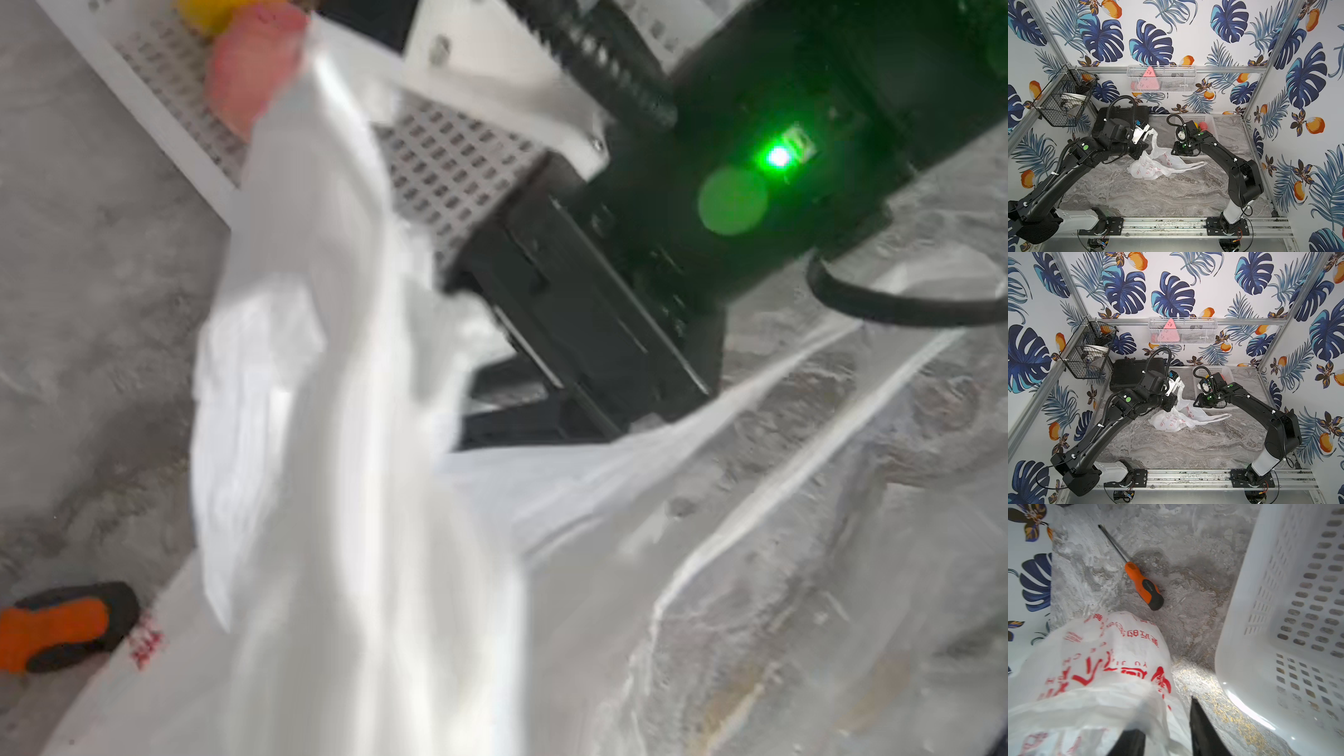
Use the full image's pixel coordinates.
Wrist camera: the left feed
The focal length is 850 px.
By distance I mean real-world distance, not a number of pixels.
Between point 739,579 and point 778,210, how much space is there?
293mm

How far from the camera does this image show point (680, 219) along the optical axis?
0.733 feet

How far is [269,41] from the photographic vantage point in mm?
432

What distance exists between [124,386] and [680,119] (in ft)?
1.022

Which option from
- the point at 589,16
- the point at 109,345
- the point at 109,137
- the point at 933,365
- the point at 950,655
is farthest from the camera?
the point at 933,365

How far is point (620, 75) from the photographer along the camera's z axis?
20.4 cm

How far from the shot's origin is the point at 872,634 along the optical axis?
1.586ft

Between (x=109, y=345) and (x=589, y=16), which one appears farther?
(x=109, y=345)

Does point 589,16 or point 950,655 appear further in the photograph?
point 950,655

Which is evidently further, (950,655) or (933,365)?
(933,365)

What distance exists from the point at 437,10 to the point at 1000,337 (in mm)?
483

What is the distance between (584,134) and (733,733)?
1.042ft

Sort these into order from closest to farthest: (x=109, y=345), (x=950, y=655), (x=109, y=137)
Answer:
(x=109, y=345) → (x=109, y=137) → (x=950, y=655)

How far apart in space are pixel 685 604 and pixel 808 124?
29.8 centimetres

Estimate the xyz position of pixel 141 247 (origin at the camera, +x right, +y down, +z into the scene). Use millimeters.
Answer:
(-201, -68, 439)

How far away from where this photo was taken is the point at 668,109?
0.211 m

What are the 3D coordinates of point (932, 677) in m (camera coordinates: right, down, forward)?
(0.213, 0.146, 0.484)

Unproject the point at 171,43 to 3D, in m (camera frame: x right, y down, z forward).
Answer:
(-0.203, -0.190, 0.490)

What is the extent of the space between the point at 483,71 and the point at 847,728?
37.6 cm

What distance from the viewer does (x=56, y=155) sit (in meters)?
0.444

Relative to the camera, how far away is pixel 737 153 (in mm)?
214

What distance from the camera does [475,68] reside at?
0.226 m

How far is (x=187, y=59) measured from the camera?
0.490 metres
